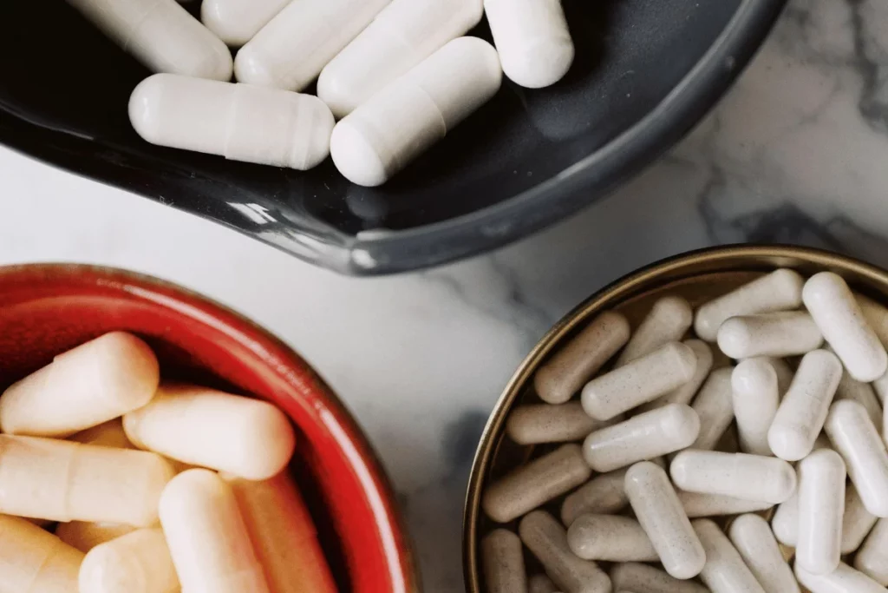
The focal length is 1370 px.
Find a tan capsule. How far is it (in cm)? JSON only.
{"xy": [214, 431], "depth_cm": 15.1}
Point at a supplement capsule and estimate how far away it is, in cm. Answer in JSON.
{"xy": [232, 121], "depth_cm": 15.4}
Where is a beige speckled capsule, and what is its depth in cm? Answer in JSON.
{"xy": [639, 380], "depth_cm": 16.8}
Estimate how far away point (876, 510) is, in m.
0.168
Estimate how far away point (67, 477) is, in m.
0.153
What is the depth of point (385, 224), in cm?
14.8
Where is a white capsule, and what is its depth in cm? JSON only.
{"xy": [734, 475], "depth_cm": 16.6}
